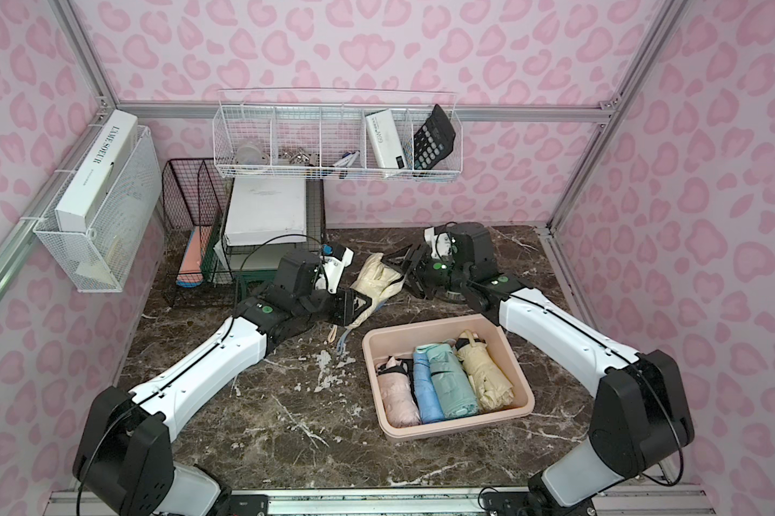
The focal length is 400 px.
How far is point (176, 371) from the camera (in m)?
0.485
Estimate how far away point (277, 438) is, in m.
0.845
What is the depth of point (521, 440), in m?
0.837
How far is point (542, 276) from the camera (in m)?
1.114
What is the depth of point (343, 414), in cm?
87.2
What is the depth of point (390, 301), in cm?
106.1
